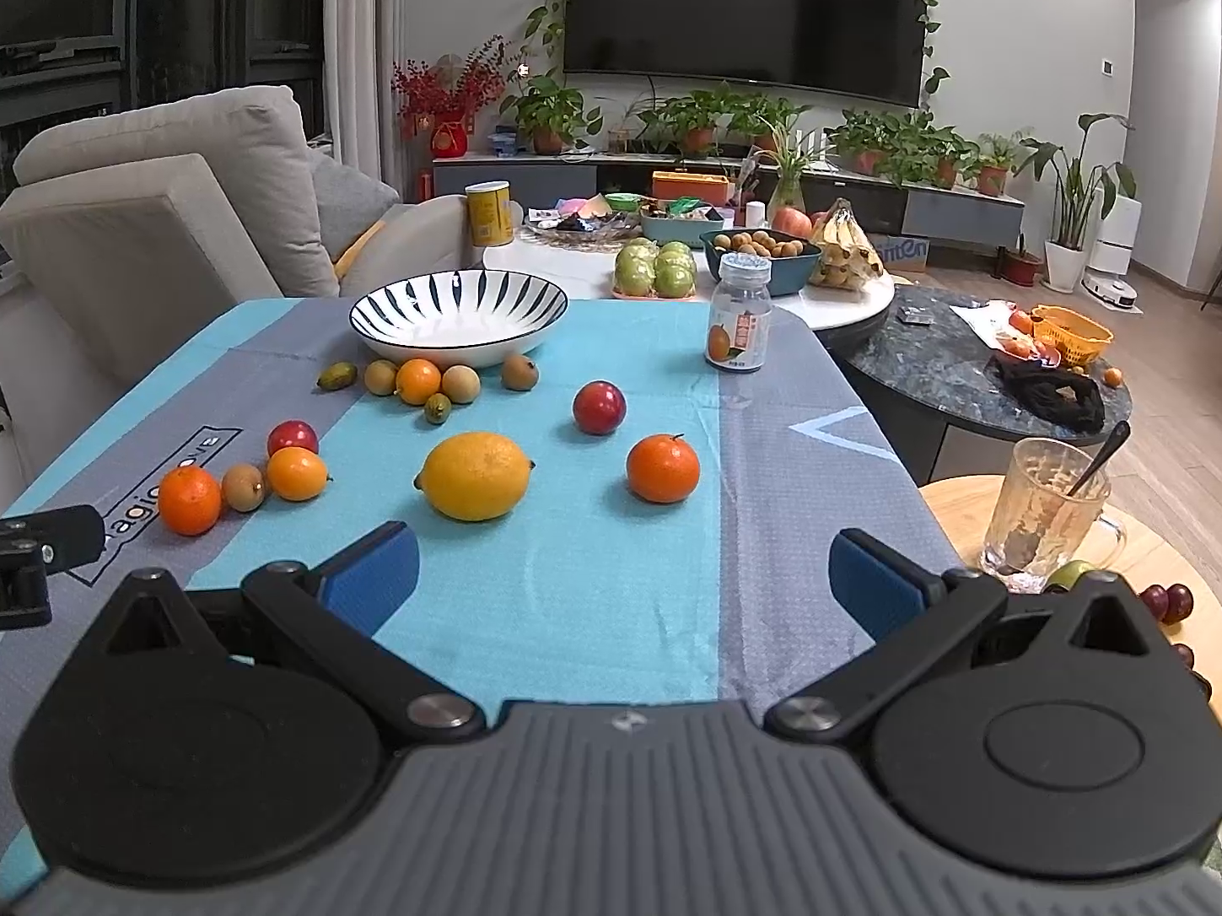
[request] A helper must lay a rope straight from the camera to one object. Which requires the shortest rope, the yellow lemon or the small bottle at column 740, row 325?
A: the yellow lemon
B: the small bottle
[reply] A
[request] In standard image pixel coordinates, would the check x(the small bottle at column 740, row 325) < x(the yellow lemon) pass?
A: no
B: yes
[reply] A
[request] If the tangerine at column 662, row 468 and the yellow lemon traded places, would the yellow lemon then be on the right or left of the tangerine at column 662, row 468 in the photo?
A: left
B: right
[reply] B
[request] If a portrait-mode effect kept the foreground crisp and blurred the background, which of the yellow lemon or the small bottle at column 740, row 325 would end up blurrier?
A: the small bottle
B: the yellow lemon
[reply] A
